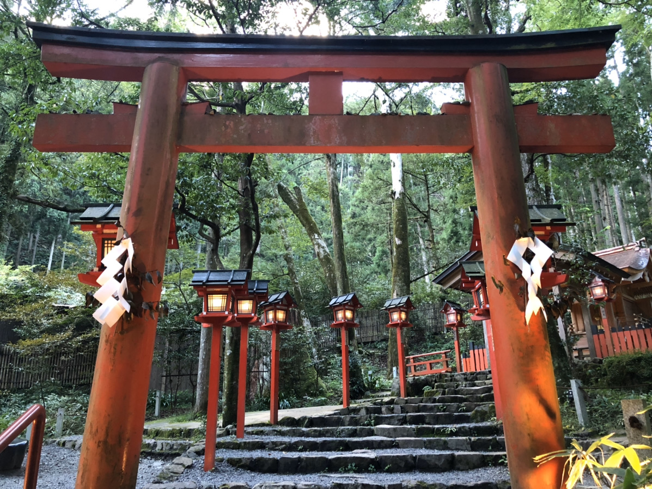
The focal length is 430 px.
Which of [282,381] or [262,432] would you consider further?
[282,381]

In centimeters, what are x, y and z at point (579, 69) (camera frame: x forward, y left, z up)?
(474, -281, 195)

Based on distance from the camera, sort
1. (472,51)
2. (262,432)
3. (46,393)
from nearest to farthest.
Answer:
(472,51)
(262,432)
(46,393)

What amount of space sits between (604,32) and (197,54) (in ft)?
14.4

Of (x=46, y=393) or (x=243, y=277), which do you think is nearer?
(x=243, y=277)

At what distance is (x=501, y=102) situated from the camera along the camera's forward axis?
4440mm

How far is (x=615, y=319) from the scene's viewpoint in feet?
50.3

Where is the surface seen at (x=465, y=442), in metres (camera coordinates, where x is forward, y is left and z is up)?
(6.76, -2.22, -3.14)

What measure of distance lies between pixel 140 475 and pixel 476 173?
21.5 ft

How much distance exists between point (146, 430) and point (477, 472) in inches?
289

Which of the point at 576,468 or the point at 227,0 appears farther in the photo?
the point at 227,0

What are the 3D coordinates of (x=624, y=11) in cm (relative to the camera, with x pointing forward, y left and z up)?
(1270, -888, 693)

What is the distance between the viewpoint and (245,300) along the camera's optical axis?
7.81 meters

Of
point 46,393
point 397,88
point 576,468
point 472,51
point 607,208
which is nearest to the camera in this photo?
point 576,468

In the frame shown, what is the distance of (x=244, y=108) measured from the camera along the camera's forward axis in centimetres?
996

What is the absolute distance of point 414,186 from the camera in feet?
88.3

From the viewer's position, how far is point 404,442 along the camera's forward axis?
7.19 m

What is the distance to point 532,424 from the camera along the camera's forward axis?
11.7 ft

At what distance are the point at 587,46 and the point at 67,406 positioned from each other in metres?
13.8

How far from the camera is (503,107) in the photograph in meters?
4.42

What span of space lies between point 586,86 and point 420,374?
31.7ft

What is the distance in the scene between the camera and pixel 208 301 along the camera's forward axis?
6.68 m

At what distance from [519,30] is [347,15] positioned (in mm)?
5407
